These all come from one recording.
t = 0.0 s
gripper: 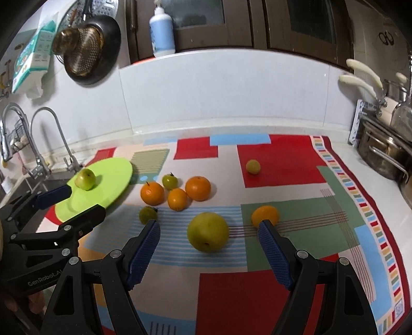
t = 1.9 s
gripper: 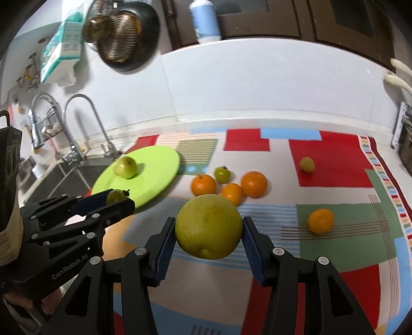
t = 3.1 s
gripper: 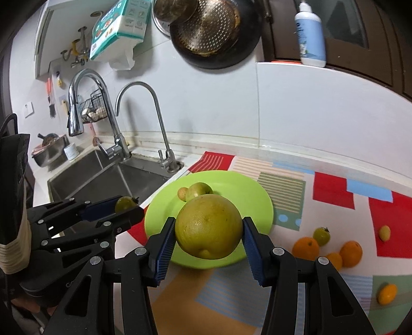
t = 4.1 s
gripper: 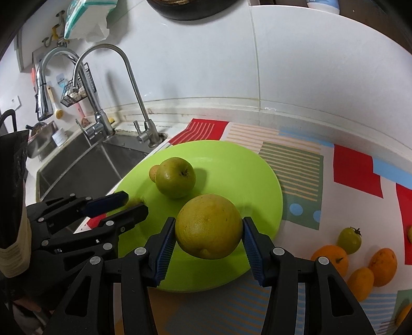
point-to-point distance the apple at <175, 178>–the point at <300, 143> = 0.211 meters
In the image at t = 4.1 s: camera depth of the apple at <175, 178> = 0.177 meters
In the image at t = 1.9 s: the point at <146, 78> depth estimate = 0.393 meters
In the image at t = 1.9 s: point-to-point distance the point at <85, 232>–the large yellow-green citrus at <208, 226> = 0.092 meters
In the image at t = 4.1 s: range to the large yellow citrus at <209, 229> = 0.091 meters
